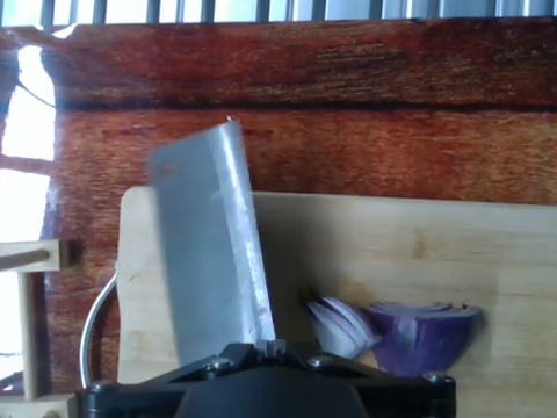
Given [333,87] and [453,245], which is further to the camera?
[333,87]

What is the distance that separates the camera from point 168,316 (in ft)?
1.175

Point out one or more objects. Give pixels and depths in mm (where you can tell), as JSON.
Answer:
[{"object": "cleaver", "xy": [210, 250]}, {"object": "onions", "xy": [400, 331], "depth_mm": 320}]

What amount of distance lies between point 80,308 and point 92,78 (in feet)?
0.546

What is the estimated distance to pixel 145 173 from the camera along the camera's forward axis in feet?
1.241

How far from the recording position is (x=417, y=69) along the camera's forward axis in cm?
36.4

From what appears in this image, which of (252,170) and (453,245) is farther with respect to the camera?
(252,170)

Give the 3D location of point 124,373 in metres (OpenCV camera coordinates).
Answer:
(-0.105, 0.112, 0.361)

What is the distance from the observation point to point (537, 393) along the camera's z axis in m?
0.340

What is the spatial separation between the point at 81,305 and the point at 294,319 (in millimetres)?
155

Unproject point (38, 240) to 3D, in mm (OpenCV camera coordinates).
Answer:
(-168, 22, 369)

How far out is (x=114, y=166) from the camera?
1.246 ft

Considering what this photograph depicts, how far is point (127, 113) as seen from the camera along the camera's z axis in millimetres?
380

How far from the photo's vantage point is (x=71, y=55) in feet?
1.259

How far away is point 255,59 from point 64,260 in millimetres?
198

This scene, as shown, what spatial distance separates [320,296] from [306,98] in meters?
0.139

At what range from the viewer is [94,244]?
38.0 cm
